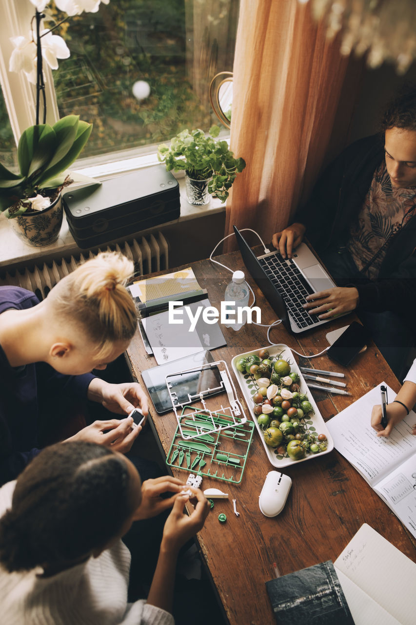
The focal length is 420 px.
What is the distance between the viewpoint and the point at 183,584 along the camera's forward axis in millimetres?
1333

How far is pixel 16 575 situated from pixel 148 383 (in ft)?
1.83

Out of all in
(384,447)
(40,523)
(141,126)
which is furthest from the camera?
(141,126)

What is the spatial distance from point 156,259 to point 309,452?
3.52 ft

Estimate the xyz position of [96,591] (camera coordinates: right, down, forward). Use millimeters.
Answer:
(-232, 577, 871)

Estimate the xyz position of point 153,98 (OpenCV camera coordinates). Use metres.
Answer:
(-0.22, -0.87, 1.72)

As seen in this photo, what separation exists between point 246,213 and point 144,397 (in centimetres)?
87

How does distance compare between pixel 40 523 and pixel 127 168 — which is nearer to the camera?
pixel 40 523

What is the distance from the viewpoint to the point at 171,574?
0.98 metres

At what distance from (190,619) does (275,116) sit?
5.05ft

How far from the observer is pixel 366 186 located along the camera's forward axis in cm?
156

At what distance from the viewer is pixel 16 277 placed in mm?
1621

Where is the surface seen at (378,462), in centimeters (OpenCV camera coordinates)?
(46, 40, 113)

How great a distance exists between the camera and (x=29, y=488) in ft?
2.42

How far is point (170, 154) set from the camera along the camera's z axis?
1.48m

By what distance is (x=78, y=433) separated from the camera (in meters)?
1.19

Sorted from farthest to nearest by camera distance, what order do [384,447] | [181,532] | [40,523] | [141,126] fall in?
[141,126] > [384,447] > [181,532] > [40,523]

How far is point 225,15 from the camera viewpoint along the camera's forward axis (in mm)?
1599

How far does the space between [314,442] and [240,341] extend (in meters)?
0.38

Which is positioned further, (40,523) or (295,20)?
(295,20)

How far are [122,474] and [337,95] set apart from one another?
4.49 ft

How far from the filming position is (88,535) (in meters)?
0.73

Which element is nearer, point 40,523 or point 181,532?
point 40,523
